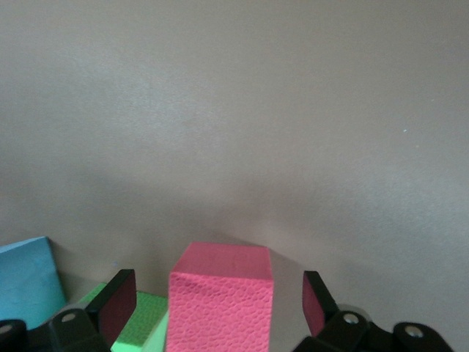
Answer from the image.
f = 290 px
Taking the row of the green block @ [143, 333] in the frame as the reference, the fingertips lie above it.
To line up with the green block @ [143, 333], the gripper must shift left.
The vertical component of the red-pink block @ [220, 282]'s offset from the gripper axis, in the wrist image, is 0.4 centimetres up.
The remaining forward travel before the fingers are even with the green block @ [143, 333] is 1.7 centimetres.
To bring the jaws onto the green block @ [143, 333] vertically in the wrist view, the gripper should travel 4.1 centimetres down.
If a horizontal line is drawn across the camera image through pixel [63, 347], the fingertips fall above it.
